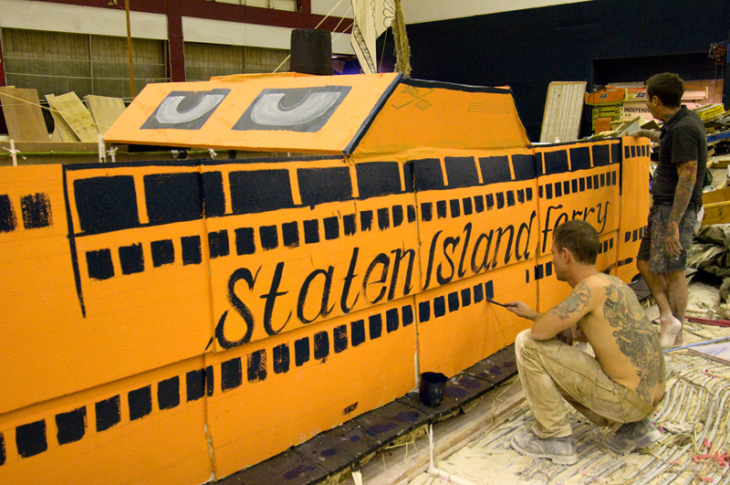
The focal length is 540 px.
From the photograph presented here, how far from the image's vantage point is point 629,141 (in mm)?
5211

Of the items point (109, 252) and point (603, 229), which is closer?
point (109, 252)

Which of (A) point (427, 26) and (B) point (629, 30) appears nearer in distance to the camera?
(B) point (629, 30)

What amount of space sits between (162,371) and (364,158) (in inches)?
54.9

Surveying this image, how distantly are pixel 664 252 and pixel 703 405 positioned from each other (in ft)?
4.45

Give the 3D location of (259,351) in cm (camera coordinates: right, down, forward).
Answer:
(-46, 47, 232)

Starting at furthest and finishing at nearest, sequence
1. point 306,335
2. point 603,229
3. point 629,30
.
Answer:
point 629,30
point 603,229
point 306,335

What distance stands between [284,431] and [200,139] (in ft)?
6.86

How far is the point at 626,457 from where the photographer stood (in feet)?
9.35

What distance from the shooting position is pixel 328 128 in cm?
292

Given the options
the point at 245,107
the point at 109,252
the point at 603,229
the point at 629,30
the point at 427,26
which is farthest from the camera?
the point at 427,26

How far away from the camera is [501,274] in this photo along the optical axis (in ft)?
12.0

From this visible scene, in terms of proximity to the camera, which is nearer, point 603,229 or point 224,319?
point 224,319

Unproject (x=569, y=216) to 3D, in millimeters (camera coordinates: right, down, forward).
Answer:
(1629, -203, 4262)

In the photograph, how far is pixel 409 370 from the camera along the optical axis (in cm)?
304

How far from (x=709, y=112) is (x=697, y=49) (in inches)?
132

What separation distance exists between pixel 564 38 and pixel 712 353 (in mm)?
12581

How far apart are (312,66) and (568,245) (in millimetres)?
2463

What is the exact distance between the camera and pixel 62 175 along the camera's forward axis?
5.79 ft

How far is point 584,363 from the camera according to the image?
2.77 meters

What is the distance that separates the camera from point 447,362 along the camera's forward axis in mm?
3279

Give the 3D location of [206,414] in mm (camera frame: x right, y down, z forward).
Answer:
(-647, 702, 2191)

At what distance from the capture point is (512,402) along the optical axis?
11.3 feet
